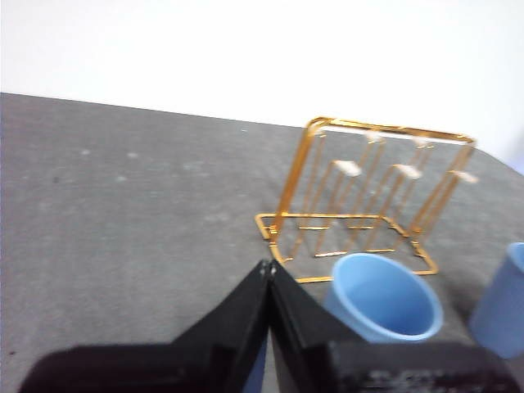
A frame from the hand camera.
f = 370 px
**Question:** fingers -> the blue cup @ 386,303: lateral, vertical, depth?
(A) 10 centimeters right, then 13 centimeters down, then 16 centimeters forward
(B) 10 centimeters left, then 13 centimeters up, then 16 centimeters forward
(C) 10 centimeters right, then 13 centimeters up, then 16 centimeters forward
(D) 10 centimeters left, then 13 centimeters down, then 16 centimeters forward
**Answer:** (A) 10 centimeters right, then 13 centimeters down, then 16 centimeters forward

